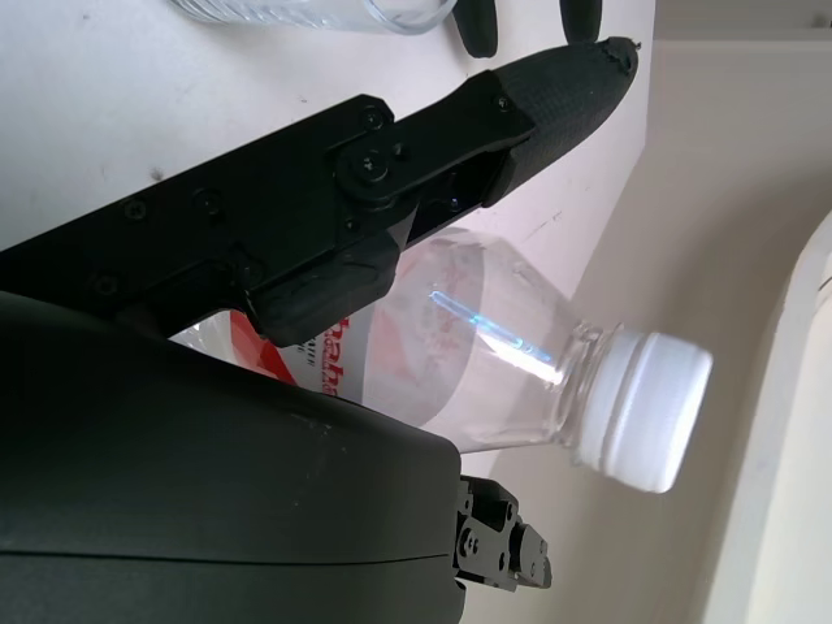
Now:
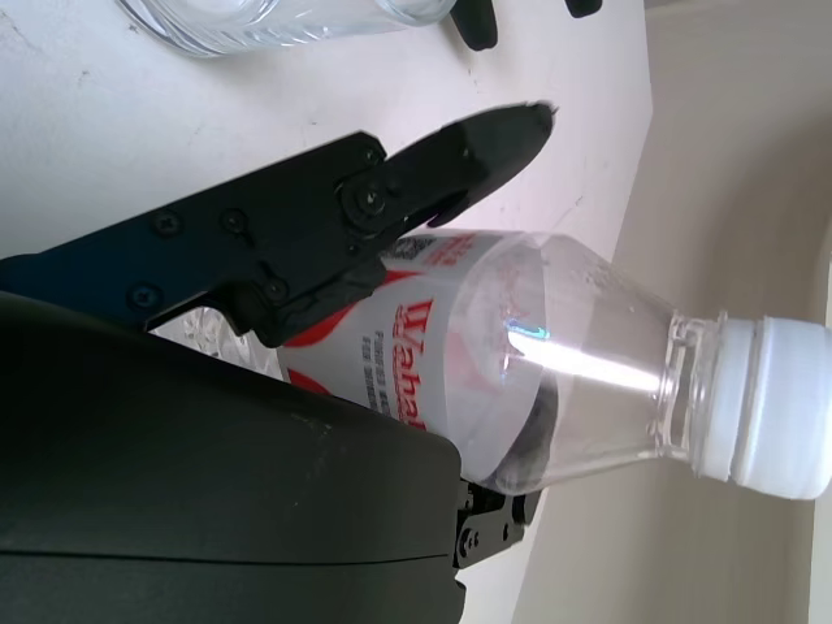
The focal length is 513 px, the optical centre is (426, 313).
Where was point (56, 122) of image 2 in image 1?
[51, 59]
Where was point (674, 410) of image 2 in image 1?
[560, 401]
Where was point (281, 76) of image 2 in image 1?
[278, 51]
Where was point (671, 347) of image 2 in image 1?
[573, 346]
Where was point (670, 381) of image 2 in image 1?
[562, 375]
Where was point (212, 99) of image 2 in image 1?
[207, 62]
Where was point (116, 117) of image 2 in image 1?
[110, 64]
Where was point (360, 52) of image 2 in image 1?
[360, 41]
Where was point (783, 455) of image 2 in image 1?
[640, 450]
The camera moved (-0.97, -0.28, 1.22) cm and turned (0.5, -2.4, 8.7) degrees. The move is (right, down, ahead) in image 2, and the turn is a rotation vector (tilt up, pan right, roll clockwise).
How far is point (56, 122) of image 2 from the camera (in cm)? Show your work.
Same point in image 1: (51, 59)
Lens distortion: small
Corrected for the turn = (51, 59) rotated by (-0.5, 2.4, -8.7) degrees = (52, 128)
Shift in y = 128 - 122 = 6 px, too small to triangulate
Estimated depth ≈ 12.6 cm
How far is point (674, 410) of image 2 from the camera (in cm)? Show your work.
Same point in image 1: (560, 401)
Lens distortion: small
Corrected for the turn = (560, 401) rotated by (-0.5, 2.4, -8.7) degrees = (596, 383)
Shift in x = 596 - 674 = -78 px
Pixels from centre = 596 - 426 = 170 px
Depth = (focal length × move right - pixels from centre × move ahead) / shift = (513 × (-0.97) - 170 × 1.22) / (-78) = (-497.61 - 207.4) / (-78) = -705.01 / (-78) = 9.0 cm
